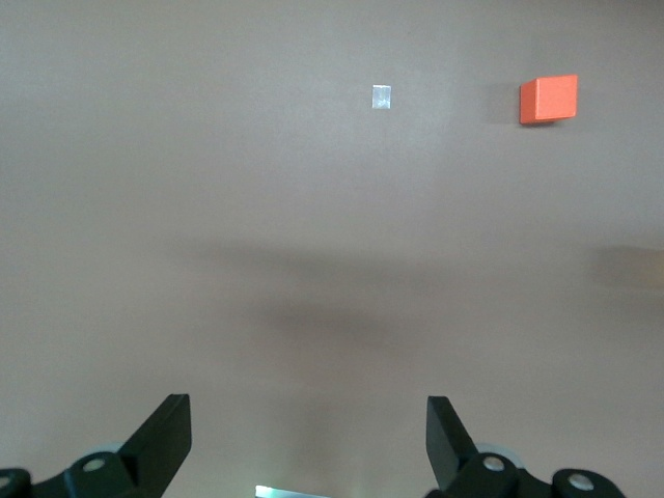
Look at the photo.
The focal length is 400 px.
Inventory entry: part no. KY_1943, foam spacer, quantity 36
What distance separates the orange cube at pixel [549, 99] from the camera in centimeters? Tell me briefly.
=> Around 49.2 centimeters.
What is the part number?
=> The part number is KY_1943.
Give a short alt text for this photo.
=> Gripper above a plain surface with a block
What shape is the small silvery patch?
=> The small silvery patch is rectangular.
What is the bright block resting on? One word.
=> Surface
Which is the more distant of the spot at pixel [109, 324] and the spot at pixel [557, 117]? Tell me briefly.
=> The spot at pixel [109, 324] sits farther back.
The spot at pixel [310, 403] to the orange cube at pixel [549, 99], how far in centimeters? Tell me briefly.
=> I'd say 55.0 centimeters.
